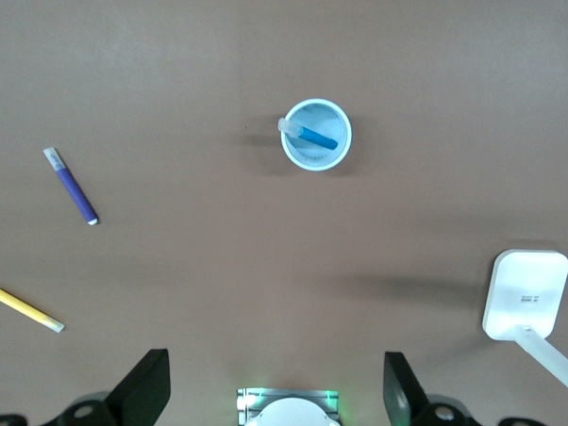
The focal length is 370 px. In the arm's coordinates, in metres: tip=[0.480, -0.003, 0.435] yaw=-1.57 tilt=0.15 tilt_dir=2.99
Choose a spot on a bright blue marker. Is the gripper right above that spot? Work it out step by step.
Bright blue marker: pixel (288, 127)
Going straight down, the gripper lands at: (300, 193)
Offset right in the picture ≈ -0.013 m
Offset up in the picture ≈ 0.102 m
Picture right, in the arm's axes = (cos(yaw), sin(yaw)) = (cos(-1.57), sin(-1.57)) = (0.001, -1.000)
Picture up, in the arm's axes = (-sin(yaw), cos(yaw)) = (1.000, 0.001)
Move = offset right × picture right + offset up × picture up = -0.013 × (0.001, -1.000) + 0.102 × (1.000, 0.001) = (0.102, 0.013) m
Target = tip + move = (0.480, -0.003) + (0.102, 0.013) = (0.582, 0.010) m
Distance to move = √(0.102² + 0.013²) = 0.103 m
Lined up (within 0.02 m)? 0.103 ≥ 0.02, so no
